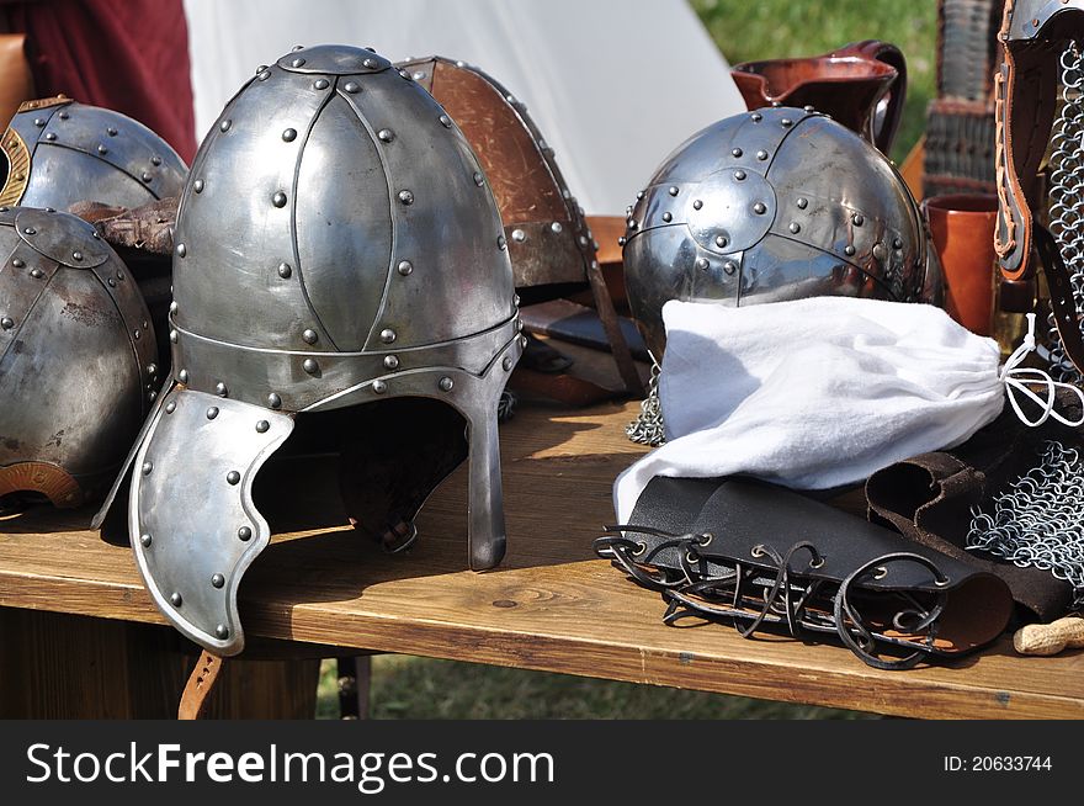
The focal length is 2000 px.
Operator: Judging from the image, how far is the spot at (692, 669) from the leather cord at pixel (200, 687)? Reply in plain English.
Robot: They're about 12.1 inches apart.
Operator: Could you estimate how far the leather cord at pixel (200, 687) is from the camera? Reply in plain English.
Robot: Around 48.1 inches.
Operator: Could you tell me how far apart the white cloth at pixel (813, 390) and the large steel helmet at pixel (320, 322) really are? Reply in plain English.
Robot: About 12.2 inches apart.
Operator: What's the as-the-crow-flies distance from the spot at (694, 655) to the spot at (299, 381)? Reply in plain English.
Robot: It comes to 11.0 inches.
